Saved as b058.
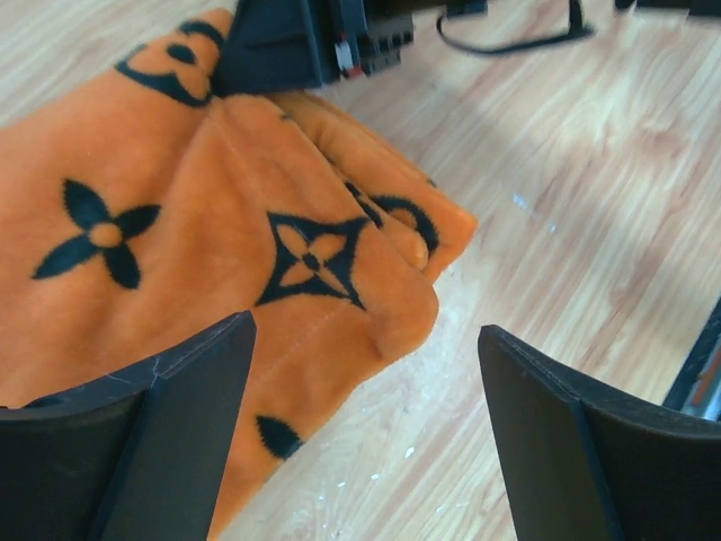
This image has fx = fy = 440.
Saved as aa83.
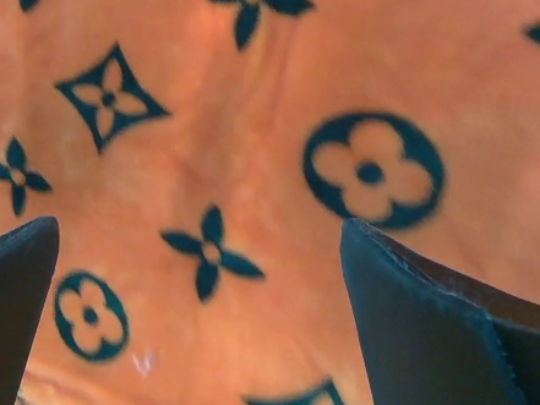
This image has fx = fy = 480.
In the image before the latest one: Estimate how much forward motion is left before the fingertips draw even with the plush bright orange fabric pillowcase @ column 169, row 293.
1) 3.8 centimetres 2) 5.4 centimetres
1
